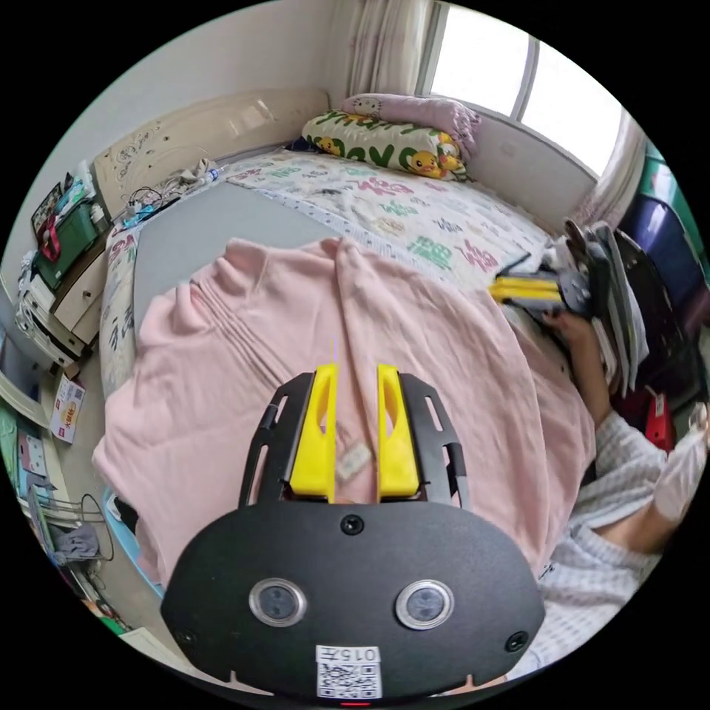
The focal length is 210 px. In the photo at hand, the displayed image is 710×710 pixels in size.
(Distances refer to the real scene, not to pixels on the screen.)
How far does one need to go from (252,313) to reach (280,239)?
373 mm

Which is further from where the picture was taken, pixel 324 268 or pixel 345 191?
pixel 345 191

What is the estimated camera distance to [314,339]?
438 mm

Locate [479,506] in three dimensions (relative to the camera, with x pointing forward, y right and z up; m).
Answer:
(0.290, 0.229, -0.270)

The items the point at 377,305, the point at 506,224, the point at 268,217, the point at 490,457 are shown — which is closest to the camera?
the point at 490,457

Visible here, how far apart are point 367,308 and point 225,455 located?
43.0 centimetres

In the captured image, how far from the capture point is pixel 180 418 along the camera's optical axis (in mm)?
337

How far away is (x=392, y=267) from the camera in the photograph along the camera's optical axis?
21.37 inches

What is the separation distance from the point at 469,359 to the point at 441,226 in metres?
0.744

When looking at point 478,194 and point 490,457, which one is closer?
point 490,457

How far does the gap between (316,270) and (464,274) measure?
20.41 inches

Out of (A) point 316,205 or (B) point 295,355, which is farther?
(A) point 316,205

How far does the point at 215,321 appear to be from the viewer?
43.8cm

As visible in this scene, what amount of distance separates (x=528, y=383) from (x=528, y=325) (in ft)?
1.106

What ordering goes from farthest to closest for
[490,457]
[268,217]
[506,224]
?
[506,224] > [268,217] > [490,457]

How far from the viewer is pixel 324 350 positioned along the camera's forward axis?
426mm

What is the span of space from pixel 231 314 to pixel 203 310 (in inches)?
3.94

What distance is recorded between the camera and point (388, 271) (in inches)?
21.21

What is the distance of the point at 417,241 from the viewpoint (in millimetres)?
708

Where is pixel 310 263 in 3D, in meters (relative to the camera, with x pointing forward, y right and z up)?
(0.513, -0.125, 0.261)

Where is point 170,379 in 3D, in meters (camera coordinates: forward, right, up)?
(0.365, -0.435, -0.044)

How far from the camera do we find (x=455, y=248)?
723 mm

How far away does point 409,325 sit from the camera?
0.464 metres
